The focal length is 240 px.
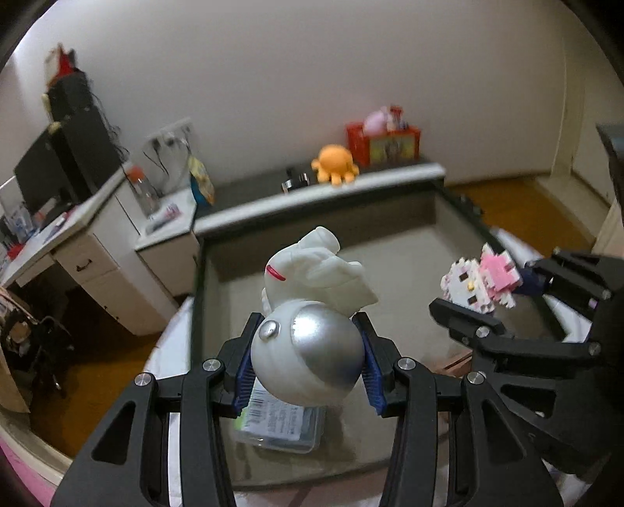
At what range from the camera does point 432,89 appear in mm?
986

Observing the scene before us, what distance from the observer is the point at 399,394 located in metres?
0.06

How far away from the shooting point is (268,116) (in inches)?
38.69

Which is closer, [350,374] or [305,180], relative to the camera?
[350,374]

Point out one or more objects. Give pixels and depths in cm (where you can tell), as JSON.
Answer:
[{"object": "open grey tray", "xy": [218, 281], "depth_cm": 24.9}, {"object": "silver dome", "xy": [312, 351], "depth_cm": 7.4}, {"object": "clear packet", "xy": [281, 425]}]

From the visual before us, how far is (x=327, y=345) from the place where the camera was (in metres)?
0.08

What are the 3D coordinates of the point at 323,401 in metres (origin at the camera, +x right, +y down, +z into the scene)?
(0.006, 0.053, 0.076)

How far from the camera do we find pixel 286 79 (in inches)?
34.40

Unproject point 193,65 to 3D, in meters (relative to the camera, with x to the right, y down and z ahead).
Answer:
(-0.493, -0.840, 0.714)

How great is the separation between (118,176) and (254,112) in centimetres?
69.6

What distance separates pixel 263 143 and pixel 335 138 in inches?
14.57

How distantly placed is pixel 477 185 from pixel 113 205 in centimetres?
236.0

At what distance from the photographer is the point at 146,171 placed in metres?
0.97

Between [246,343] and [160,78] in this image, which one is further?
[160,78]

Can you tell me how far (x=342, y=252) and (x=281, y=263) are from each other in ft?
0.59

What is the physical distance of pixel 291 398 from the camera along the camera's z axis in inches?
2.99

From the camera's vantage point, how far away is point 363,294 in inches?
3.83

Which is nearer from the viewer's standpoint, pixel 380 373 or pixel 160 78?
pixel 380 373
